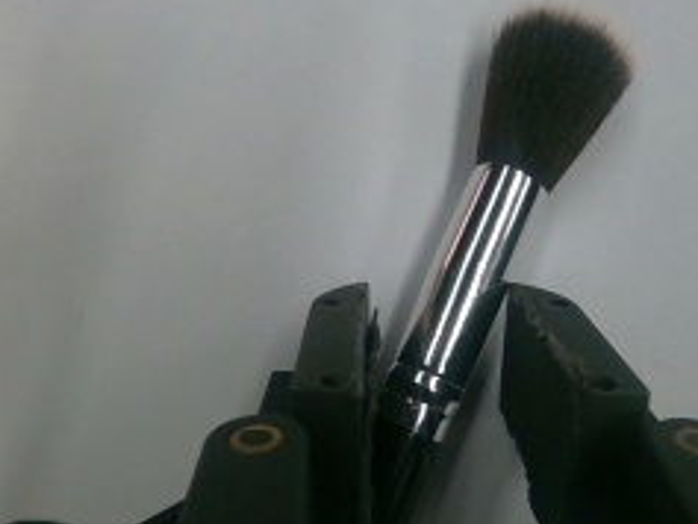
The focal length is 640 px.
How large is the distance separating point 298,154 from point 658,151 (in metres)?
0.07

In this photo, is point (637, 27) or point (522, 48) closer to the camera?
point (522, 48)

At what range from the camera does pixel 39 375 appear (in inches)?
4.71

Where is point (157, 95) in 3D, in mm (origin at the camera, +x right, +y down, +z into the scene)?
(-38, -33, 133)

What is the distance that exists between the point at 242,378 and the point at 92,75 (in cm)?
7.0

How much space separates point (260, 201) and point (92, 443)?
2.11 inches

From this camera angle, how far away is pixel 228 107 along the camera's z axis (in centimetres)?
13.1

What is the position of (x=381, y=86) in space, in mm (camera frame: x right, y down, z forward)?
(7, -35, 129)

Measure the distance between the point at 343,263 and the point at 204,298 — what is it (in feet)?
0.09

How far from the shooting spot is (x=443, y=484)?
108 mm

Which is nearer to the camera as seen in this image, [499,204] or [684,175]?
[499,204]

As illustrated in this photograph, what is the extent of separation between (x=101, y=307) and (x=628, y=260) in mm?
99

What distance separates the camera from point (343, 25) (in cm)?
13.3

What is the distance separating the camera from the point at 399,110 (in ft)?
0.42

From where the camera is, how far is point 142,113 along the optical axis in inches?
5.19

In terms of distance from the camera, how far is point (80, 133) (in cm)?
13.2

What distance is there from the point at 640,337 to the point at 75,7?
0.13 m

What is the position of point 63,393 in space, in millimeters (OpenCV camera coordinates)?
(-52, 24, 118)

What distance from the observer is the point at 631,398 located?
0.06 metres

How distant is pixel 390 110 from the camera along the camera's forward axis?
12.8 cm
